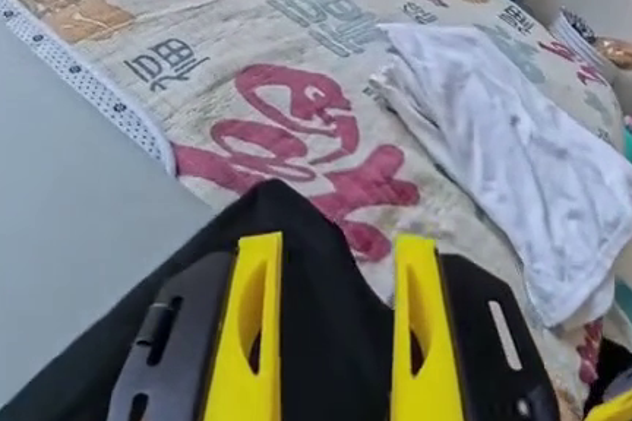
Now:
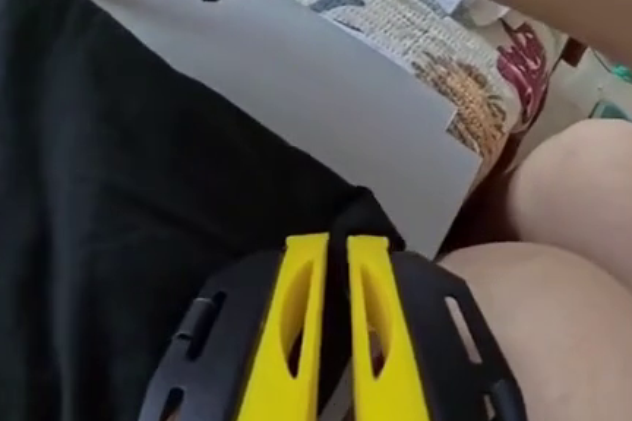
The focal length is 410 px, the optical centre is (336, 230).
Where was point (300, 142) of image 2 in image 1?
out of view
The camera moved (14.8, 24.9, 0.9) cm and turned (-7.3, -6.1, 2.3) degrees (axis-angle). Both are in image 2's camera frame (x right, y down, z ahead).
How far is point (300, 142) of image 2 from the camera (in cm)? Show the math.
In image 1: out of view, so can't triangulate
Depth ≈ 21.8 cm
